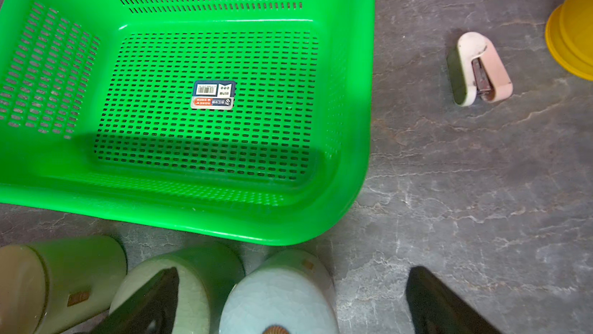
Straight-line distance, gripper fingertips to the small stapler at (478, 68) in cm? Reply in plain English.
26.4 cm.

How far in the gripper's pointing direction does the green basket at (358, 84) lie beyond the fingertips in cm? Reply in plain English.
It's 11.3 cm.

Is the green basket at (358, 84) on the gripper's line, within 5 cm?
No

